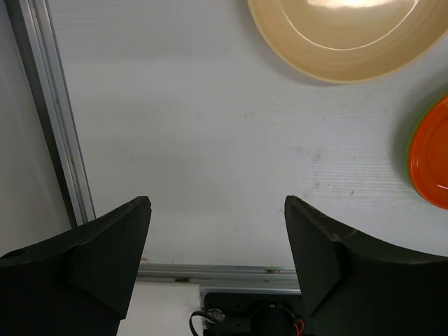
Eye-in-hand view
**Looking at this photo, what's the depth of the orange plate seen at column 432, row 164 in millimeters? Roughly is fine. Tell me briefly.**
About 296 millimeters from the camera.

**State whether the metal rail seen at column 52, row 119 appears left or right of the gripper. Tell me briefly.**
Left, judging by the image.

**How much reach is still needed along the approach axis to get level with the yellow plate seen at column 336, row 35 in millimeters? Roughly is fine. Tell me briefly.**
183 millimeters or so.

**How far do the fingertips need to slide left or right to match up with the orange plate seen at column 432, row 164 in millimeters? Roughly is fine. Tell me briefly.**
232 millimeters right.

**How far left or right of the fingertips is the yellow plate seen at column 336, row 35 in millimeters? Roughly is fine. Tell me briefly.**
112 millimeters right, roughly.

**From the camera, how far is the metal rail seen at column 52, row 119 in millimeters? Roughly is fine. Tell me briefly.**
That's 334 millimeters.

